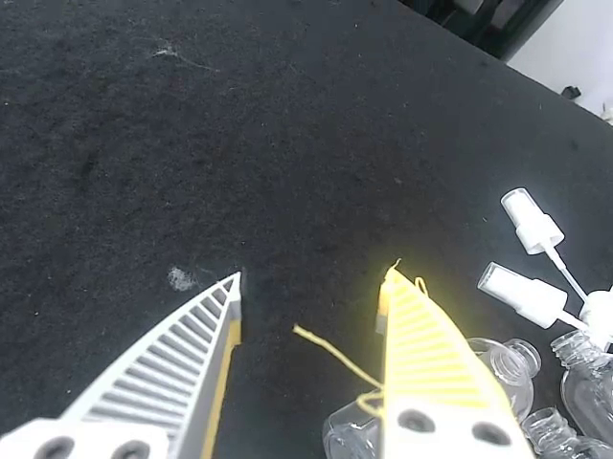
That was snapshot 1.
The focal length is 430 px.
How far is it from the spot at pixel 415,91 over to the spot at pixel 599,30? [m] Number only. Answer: 1.620
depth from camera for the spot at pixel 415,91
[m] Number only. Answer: 0.342
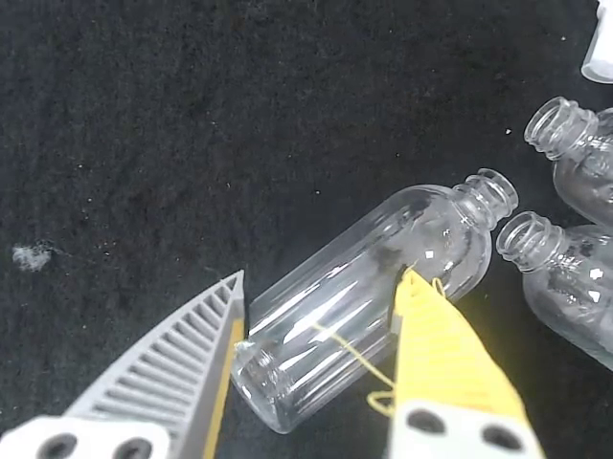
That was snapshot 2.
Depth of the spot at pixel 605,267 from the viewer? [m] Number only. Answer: 0.145
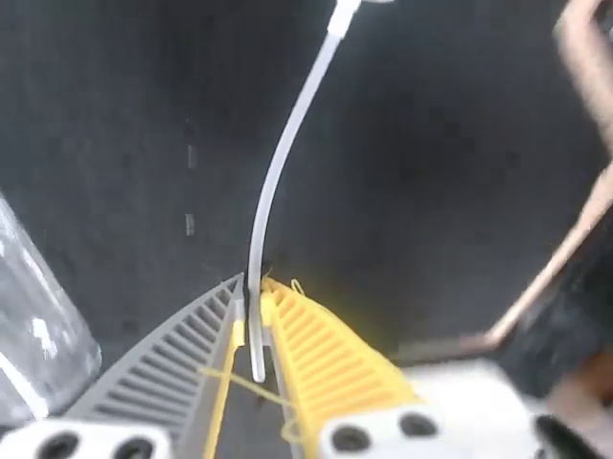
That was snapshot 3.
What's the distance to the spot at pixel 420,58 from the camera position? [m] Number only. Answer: 0.149
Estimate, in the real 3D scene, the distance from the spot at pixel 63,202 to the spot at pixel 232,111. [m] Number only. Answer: 0.077
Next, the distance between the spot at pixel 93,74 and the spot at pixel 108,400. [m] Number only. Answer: 0.115
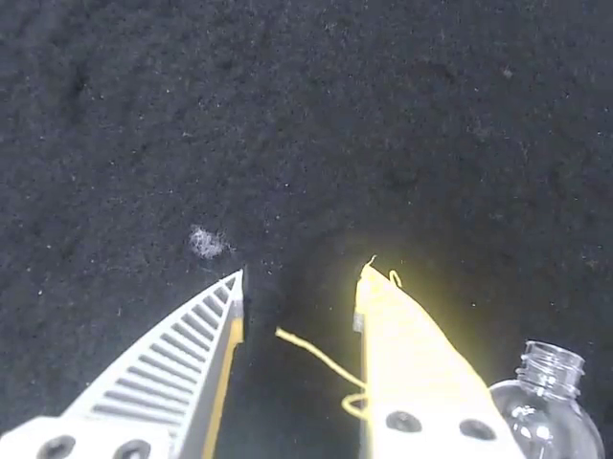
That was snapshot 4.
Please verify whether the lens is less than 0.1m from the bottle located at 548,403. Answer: No
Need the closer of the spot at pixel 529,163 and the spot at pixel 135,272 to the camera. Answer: spot at pixel 135,272
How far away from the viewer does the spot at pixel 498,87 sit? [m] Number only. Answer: 0.192
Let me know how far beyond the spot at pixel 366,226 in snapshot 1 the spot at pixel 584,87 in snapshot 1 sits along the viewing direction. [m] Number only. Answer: 1.363
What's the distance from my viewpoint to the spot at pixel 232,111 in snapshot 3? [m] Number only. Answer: 0.156
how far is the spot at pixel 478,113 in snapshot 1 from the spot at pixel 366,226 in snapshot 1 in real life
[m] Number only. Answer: 0.172
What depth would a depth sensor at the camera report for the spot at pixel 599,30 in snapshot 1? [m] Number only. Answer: 1.509
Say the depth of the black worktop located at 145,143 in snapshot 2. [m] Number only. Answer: 0.169
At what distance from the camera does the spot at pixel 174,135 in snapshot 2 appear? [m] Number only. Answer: 0.170
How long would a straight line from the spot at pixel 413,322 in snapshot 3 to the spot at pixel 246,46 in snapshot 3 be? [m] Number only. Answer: 0.133
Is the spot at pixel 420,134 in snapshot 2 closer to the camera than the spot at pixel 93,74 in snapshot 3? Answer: No
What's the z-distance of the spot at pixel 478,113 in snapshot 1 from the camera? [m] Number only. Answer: 0.353
